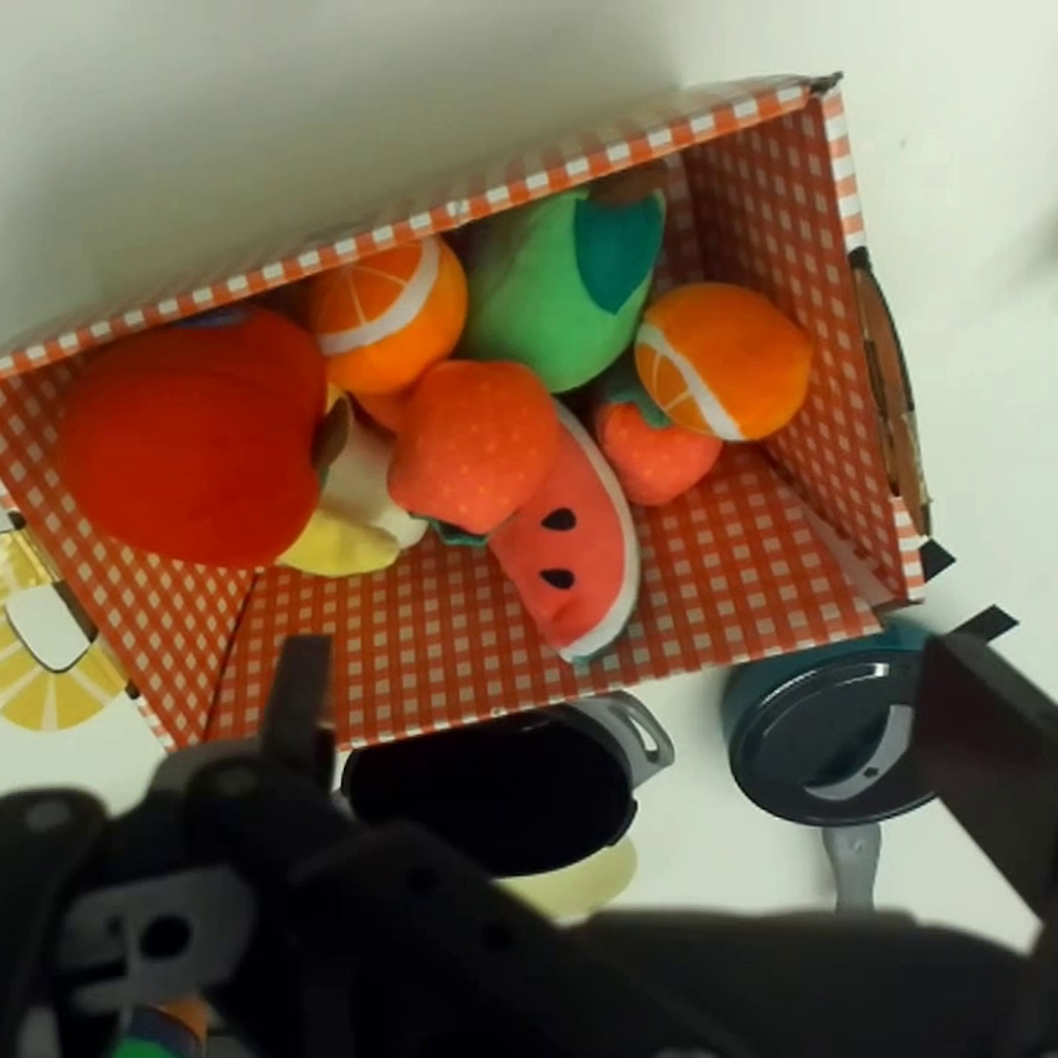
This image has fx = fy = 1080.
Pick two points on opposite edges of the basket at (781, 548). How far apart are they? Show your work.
Physical size ≈ 26.4 cm
Opposite edges: (29, 534), (894, 335)
Size in the image = √((894 - 29)² + (534 - 335)²) = 888 px
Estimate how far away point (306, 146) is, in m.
0.374
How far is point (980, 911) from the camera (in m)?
0.626
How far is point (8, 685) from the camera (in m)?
0.361
